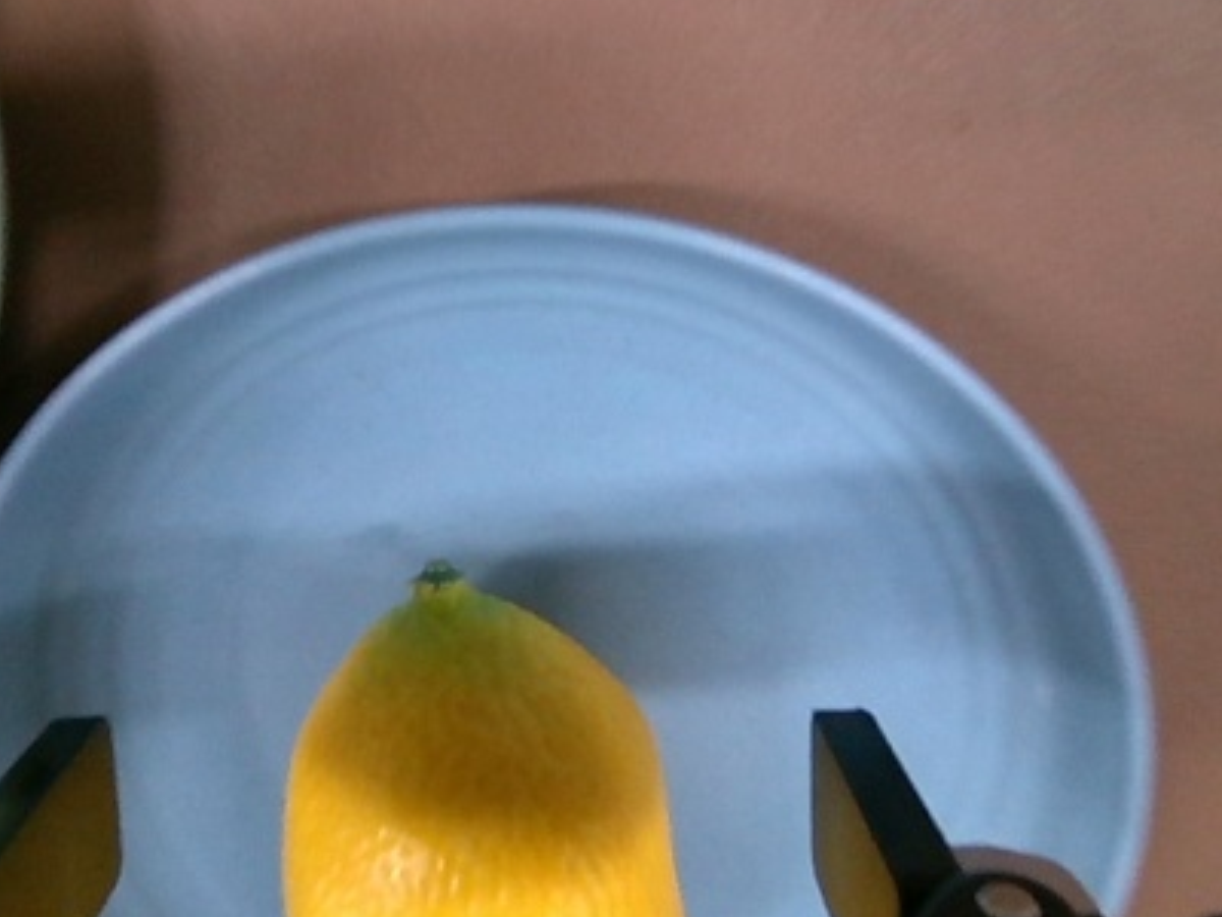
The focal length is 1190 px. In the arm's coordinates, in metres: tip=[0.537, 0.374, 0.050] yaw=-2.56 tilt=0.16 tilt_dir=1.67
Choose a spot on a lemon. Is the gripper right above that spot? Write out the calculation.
Lemon: at (481, 829)
Spot straight below the gripper: (471, 704)
Error right in the picture ≈ 0.003 m
Error up in the picture ≈ -0.010 m
Picture right, in the arm's axes = (cos(yaw), sin(yaw)) = (cos(-2.56), sin(-2.56)) = (-0.836, -0.549)
Picture up, in the arm's axes = (-sin(yaw), cos(yaw)) = (0.549, -0.836)
Move = error right × picture right + error up × picture up = 0.003 × (-0.836, -0.549) + (-0.010) × (0.549, -0.836) = (-0.008, 0.007) m
Target = tip + move = (0.537, 0.374) + (-0.008, 0.007) = (0.529, 0.381) m
Distance to move = √((-0.008)² + 0.007²) = 0.011 m
Lined up (within 0.02 m)? 0.011 < 0.02, so yes
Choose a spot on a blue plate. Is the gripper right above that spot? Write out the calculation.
Blue plate: at (670, 438)
Spot straight below the gripper: (471, 704)
Error right in the picture ≈ 0.029 m
Error up in the picture ≈ 0.028 m
Picture right, in the arm's axes = (cos(yaw), sin(yaw)) = (cos(-2.56), sin(-2.56)) = (-0.836, -0.549)
Picture up, in the arm's axes = (-sin(yaw), cos(yaw)) = (0.549, -0.836)
Move = error right × picture right + error up × picture up = 0.029 × (-0.836, -0.549) + 0.028 × (0.549, -0.836) = (-0.009, -0.039) m
Target = tip + move = (0.537, 0.374) + (-0.009, -0.039) = (0.528, 0.335) m
Distance to move = √((-0.009)² + (-0.039)²) = 0.040 m
Lined up (within 0.02 m)? 0.040 ≥ 0.02, so no
